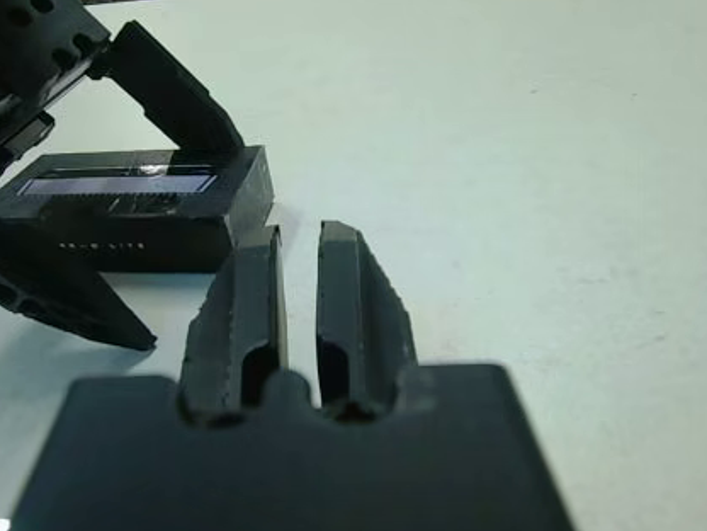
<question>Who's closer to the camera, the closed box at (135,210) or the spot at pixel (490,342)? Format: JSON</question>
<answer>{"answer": "spot at pixel (490,342)"}</answer>
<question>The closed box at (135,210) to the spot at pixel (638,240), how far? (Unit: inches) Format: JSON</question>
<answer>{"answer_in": 7.1}</answer>
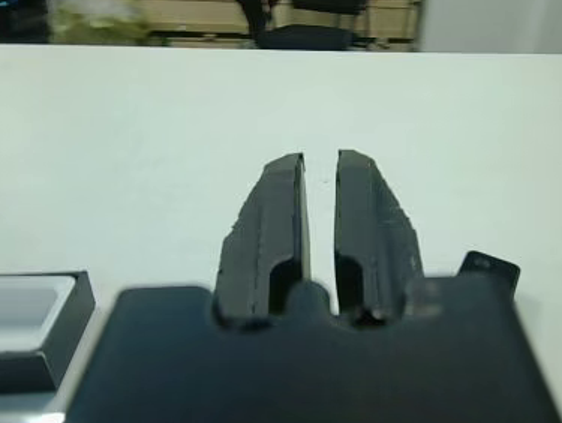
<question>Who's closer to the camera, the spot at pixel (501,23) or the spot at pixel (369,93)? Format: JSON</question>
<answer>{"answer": "spot at pixel (369,93)"}</answer>
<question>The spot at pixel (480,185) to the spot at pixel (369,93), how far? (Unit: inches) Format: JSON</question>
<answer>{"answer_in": 8.4}</answer>
